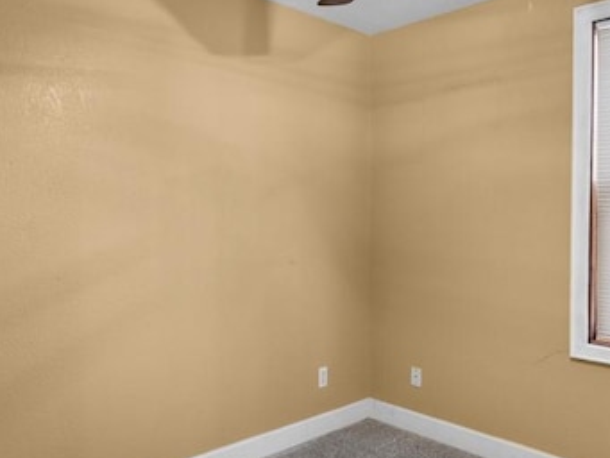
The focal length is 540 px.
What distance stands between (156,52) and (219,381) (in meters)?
1.67

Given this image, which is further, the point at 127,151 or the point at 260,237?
the point at 260,237

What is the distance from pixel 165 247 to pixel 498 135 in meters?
1.86

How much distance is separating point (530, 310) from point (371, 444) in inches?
46.5

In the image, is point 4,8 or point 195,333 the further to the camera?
point 195,333

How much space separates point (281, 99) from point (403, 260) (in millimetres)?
1249

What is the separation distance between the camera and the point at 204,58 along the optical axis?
2704 millimetres

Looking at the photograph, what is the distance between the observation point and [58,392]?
86.3 inches

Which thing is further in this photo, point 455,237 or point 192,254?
point 455,237

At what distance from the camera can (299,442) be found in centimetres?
315

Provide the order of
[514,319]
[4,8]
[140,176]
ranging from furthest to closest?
[514,319] > [140,176] > [4,8]

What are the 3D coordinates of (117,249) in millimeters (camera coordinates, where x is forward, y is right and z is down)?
(2384, -847, 93)

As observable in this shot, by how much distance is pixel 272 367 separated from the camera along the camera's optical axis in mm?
3041

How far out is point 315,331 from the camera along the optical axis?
3273 mm

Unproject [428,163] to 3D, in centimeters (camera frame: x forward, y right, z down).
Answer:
(330, 74, -39)

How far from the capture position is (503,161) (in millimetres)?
2967

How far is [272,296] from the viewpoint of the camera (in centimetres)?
304

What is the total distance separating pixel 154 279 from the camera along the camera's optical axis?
8.26 feet

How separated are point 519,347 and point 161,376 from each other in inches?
73.2

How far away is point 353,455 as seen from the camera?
3010 mm

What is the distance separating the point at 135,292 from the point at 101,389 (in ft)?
1.46

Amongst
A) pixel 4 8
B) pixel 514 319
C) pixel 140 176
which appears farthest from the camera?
pixel 514 319

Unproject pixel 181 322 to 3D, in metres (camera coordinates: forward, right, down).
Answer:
(2.62, -0.61, 0.46)
